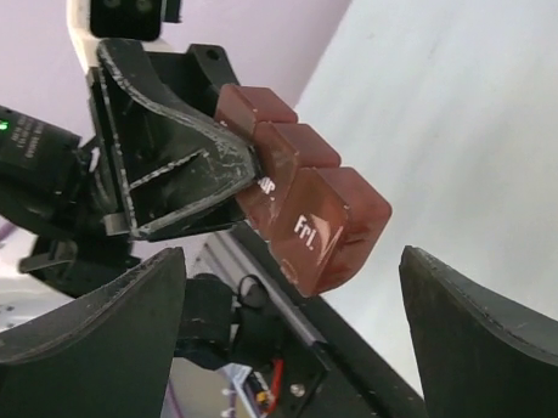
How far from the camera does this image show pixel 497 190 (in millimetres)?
410

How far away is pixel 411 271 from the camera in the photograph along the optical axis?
0.136 m

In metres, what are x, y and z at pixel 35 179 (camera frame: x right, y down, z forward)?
(-0.147, -0.018, 0.290)

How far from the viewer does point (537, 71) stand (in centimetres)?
41.9

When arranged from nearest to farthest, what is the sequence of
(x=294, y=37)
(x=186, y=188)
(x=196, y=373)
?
1. (x=186, y=188)
2. (x=196, y=373)
3. (x=294, y=37)

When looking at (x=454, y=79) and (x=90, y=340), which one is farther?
(x=454, y=79)

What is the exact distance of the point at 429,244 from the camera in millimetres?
451

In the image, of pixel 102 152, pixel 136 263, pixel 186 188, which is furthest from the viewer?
pixel 136 263

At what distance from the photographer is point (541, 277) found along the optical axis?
1.154 ft

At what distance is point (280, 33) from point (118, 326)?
0.752 m

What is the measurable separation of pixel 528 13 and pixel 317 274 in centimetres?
43.0

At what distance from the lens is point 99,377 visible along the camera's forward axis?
0.284 feet

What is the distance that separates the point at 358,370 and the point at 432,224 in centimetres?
16.1

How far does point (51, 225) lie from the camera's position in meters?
0.311

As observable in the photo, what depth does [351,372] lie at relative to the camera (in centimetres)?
47.4

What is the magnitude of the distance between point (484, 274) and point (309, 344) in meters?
0.216

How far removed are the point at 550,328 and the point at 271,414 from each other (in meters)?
0.500

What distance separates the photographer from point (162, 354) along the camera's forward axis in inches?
4.91

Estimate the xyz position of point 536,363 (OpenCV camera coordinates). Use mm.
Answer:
(36, 22, 66)

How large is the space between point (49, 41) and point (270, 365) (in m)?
0.523

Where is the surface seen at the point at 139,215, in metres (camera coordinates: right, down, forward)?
(-0.066, 0.003, 0.227)

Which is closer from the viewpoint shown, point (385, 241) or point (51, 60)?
point (385, 241)

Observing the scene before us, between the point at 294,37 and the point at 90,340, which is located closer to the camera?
the point at 90,340
